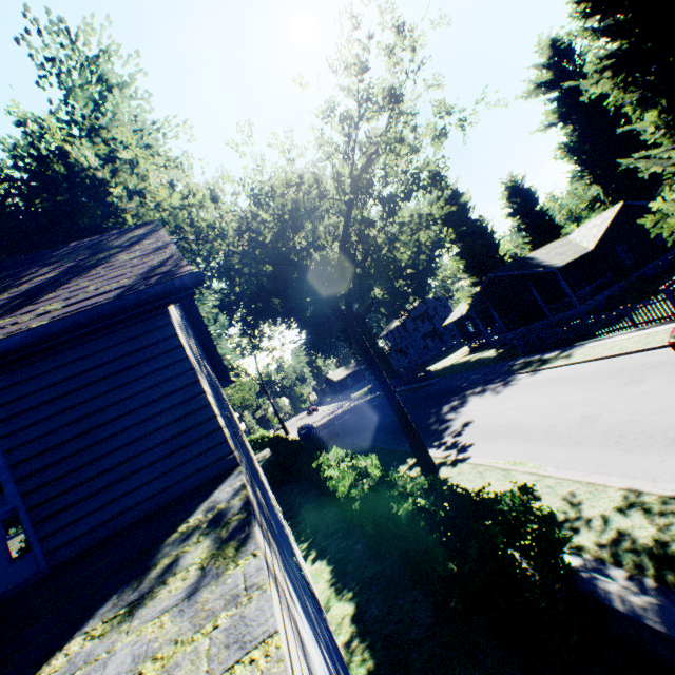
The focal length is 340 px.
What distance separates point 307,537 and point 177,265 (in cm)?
1214

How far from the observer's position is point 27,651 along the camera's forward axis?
2344mm

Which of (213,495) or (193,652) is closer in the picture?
(193,652)

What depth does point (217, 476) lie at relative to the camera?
4.09 metres

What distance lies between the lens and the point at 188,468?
4031 mm

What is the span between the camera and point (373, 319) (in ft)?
181

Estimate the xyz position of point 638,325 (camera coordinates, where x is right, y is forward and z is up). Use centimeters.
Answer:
(1561, 1750, 63)

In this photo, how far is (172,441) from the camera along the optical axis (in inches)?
160

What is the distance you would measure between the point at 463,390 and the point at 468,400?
126 inches

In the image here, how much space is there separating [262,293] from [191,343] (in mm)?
34546

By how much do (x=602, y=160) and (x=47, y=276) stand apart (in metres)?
44.9

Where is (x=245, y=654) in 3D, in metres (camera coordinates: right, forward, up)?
(-0.43, 1.57, -1.48)

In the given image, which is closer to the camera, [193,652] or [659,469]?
[193,652]

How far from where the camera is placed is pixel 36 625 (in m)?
2.62

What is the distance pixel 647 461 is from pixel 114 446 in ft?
34.0

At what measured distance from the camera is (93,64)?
54.5 ft

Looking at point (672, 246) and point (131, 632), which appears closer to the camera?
point (131, 632)

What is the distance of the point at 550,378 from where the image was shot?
16.6 metres

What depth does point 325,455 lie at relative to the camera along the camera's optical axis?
15.0 meters

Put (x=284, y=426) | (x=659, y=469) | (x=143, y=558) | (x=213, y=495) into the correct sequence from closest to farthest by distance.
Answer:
1. (x=143, y=558)
2. (x=213, y=495)
3. (x=659, y=469)
4. (x=284, y=426)

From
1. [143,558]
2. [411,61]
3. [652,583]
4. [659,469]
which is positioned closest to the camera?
[143,558]

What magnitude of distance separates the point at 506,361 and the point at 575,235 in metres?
15.4

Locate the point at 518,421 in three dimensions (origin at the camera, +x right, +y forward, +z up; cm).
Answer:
(722, 1347, -335)
